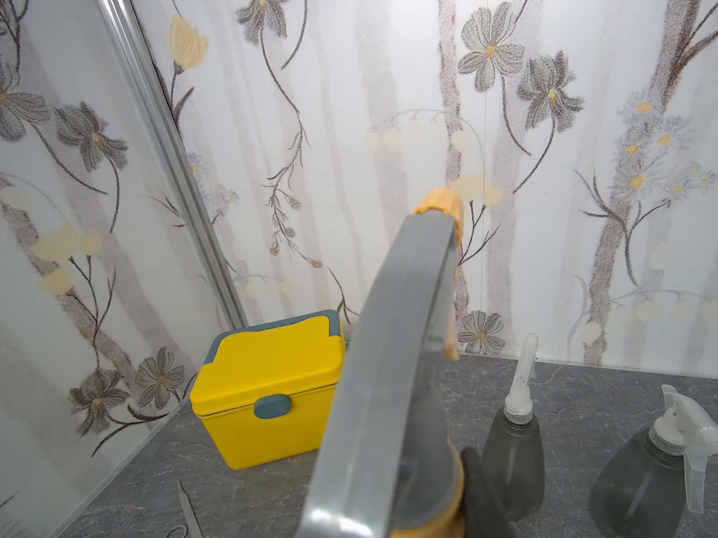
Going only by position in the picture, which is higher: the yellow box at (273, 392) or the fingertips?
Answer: The yellow box at (273, 392)
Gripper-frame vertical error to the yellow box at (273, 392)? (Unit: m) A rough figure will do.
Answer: 0.24 down
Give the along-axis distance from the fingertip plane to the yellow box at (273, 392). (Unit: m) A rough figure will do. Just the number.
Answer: 0.29
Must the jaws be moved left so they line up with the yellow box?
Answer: Yes
